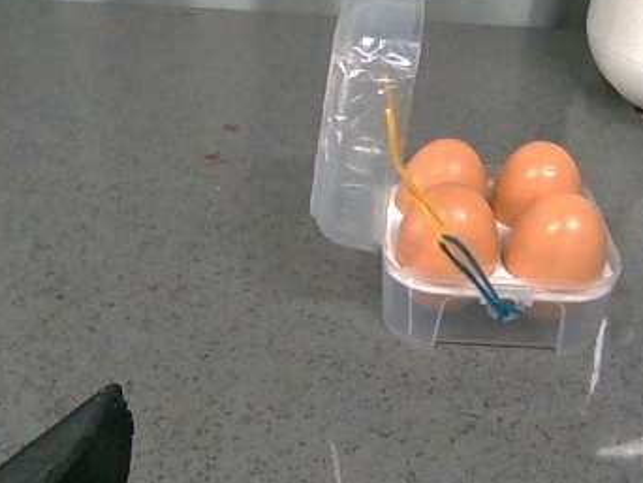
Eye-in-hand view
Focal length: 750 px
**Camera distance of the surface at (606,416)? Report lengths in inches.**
11.1

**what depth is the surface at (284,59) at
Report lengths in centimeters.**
64.1

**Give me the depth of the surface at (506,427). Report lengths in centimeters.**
27.8

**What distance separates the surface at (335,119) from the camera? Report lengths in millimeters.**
279

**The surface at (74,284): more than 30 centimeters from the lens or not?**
Yes.

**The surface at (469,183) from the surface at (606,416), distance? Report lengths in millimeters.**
115

